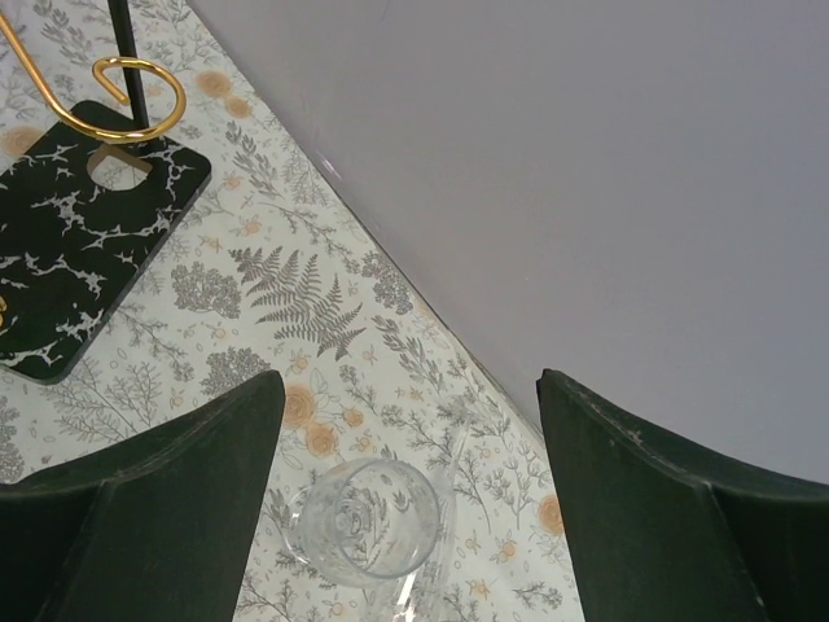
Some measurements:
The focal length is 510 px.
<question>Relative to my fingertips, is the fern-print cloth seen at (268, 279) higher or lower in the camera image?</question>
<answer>higher</answer>
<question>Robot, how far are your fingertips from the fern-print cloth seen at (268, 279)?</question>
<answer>roughly 40.0 cm</answer>
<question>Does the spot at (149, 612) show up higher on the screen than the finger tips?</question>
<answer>no</answer>
